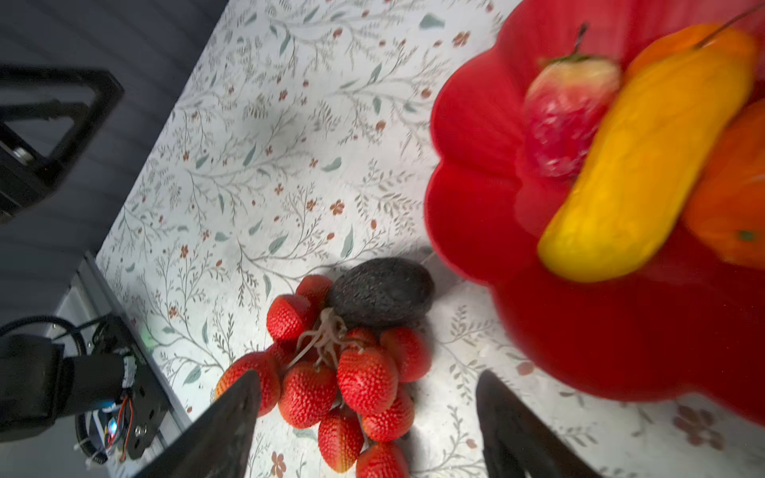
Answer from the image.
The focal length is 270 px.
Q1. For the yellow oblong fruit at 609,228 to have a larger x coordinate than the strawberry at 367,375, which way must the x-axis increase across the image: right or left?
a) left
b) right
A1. b

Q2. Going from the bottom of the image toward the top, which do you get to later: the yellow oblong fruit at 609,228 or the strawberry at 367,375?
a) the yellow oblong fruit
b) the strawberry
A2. a

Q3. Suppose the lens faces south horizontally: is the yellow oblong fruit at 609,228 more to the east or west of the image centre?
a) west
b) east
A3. a

